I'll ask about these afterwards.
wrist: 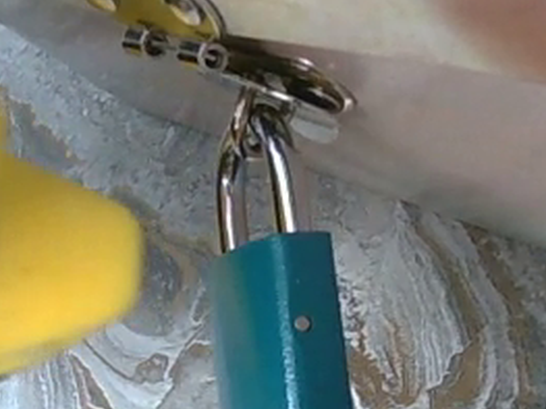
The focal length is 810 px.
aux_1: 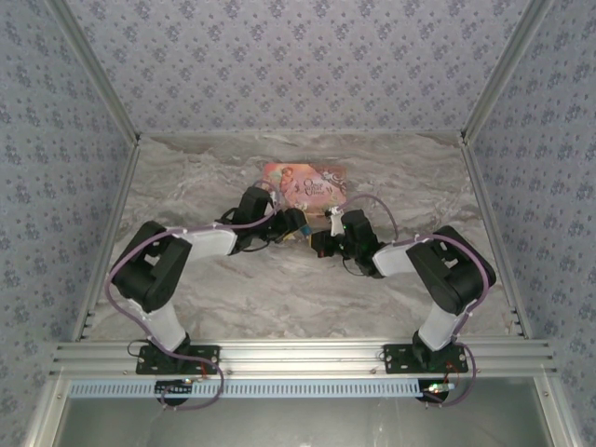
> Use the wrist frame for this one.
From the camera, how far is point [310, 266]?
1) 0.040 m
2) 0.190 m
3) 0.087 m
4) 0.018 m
3
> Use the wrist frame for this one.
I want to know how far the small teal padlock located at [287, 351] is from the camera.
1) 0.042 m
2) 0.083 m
2
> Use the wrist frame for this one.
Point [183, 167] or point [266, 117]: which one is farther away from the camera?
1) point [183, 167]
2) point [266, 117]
1
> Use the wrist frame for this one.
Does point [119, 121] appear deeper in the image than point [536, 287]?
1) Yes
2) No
1
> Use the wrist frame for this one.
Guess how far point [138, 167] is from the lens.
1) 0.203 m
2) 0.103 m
1
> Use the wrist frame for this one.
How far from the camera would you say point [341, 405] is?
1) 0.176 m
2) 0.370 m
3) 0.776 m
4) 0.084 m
4
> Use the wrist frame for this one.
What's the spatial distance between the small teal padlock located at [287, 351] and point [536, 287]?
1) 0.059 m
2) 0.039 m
1
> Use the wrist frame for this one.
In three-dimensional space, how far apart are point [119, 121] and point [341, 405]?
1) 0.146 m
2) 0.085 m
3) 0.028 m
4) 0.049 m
1
